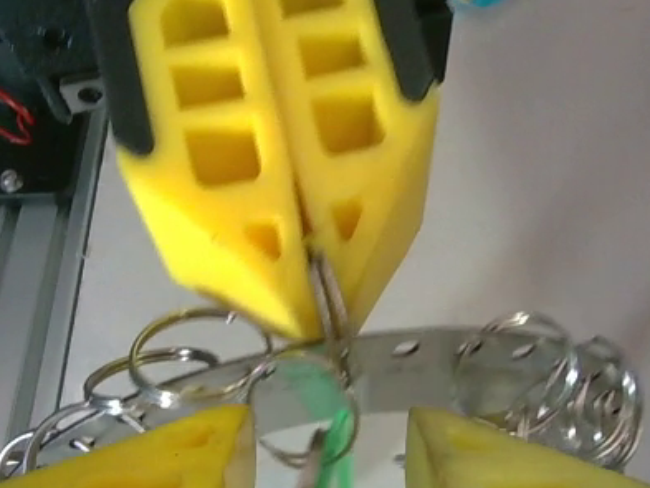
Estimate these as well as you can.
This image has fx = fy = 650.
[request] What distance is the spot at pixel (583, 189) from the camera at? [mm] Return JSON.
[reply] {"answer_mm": 409}
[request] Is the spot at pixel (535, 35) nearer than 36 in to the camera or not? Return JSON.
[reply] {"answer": true}
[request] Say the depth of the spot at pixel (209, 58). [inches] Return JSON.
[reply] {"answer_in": 4.0}
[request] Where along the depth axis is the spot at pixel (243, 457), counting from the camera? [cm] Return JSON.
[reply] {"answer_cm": 8.5}
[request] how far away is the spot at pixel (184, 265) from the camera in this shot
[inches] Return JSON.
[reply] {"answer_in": 4.1}
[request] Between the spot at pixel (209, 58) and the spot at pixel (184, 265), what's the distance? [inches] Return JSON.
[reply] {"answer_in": 1.3}
